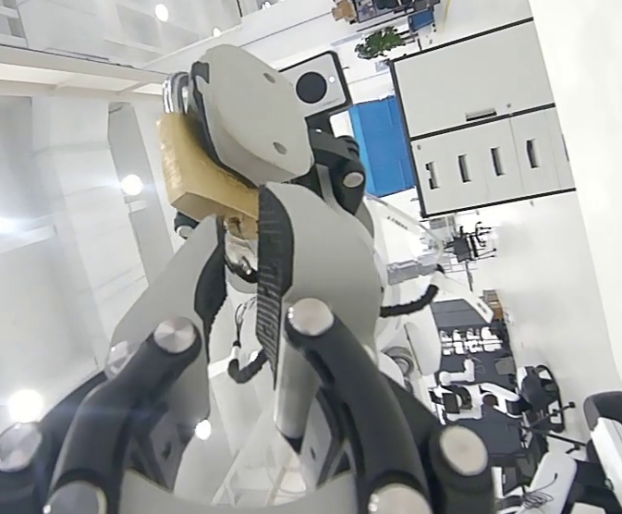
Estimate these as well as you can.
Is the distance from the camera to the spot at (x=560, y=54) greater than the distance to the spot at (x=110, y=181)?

no

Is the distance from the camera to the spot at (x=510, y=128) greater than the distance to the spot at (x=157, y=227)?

no

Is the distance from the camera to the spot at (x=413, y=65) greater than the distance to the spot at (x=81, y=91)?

no

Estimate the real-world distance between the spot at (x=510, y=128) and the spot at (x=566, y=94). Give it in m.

1.9 m

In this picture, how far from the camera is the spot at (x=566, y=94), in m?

0.4 m

